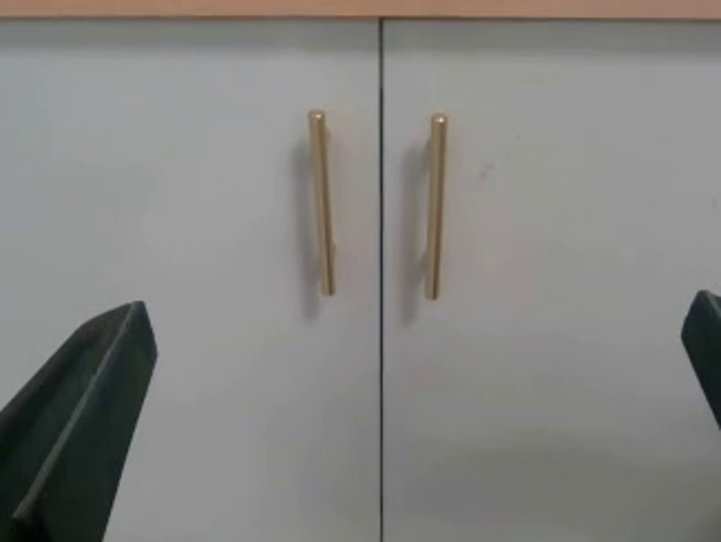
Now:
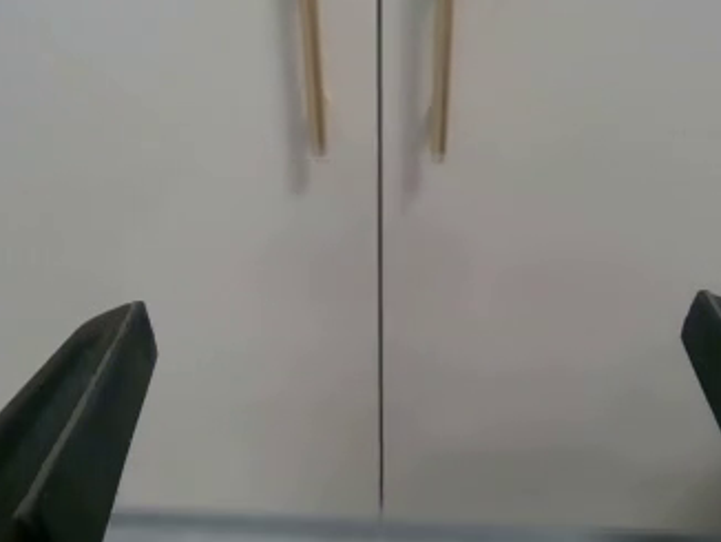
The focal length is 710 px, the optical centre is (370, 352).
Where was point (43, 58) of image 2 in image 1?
[87, 210]
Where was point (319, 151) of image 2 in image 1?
[329, 291]
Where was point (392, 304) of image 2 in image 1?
[392, 404]
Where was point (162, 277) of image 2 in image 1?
[187, 381]
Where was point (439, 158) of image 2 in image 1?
[432, 298]
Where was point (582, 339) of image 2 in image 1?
[562, 433]
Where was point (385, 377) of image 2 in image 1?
[386, 462]
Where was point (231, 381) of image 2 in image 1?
[246, 465]
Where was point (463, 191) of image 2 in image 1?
[454, 316]
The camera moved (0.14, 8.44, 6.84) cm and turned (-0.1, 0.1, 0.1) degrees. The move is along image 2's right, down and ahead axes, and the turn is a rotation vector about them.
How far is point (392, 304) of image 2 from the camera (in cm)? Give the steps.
In image 1: (392, 404)
Lens distortion: small
With the camera's turn undone = (392, 404) rotated by (0.1, -0.1, -0.1) degrees = (391, 403)
Shift in y = 403 - 304 = 99 px
Pixels from centre = 403 - 352 = 51 px
Depth = (focal length × move down - pixels from centre × move ahead) / shift = (710 × 8.44 - 51 × 6.84) / 99 = (5992.4 - 348.84) / 99 = 5643.56 / 99 = 57.0 cm
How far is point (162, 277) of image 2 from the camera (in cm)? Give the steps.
In image 1: (187, 381)
Lens distortion: small
With the camera's turn undone = (187, 381) rotated by (0.1, -0.1, -0.1) degrees = (186, 380)
Shift in y = 380 - 277 = 103 px
Pixels from centre = 380 - 352 = 28 px
Depth = (focal length × move down - pixels from centre × move ahead) / shift = (710 × 8.44 - 28 × 6.84) / 103 = (5992.4 - 191.52) / 103 = 5800.88 / 103 = 56.3 cm
